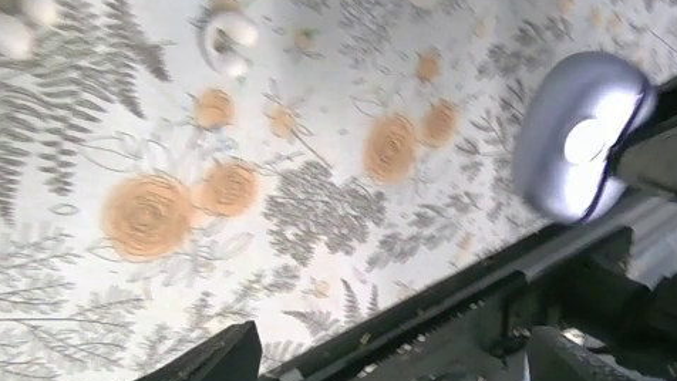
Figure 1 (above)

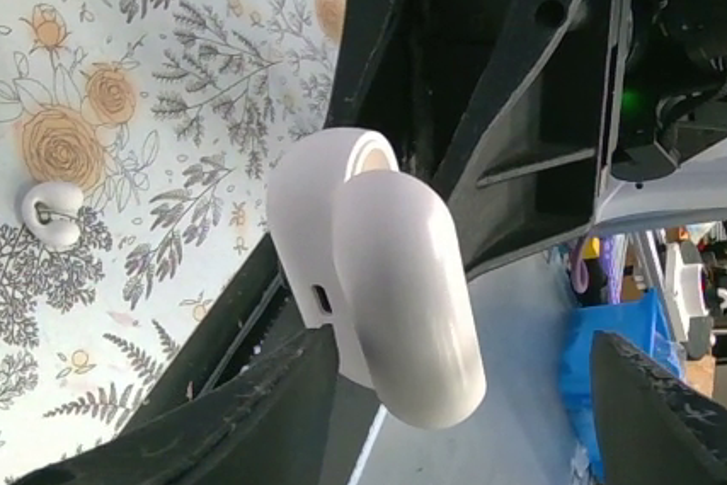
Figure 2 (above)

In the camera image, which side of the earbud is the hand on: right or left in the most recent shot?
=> Right
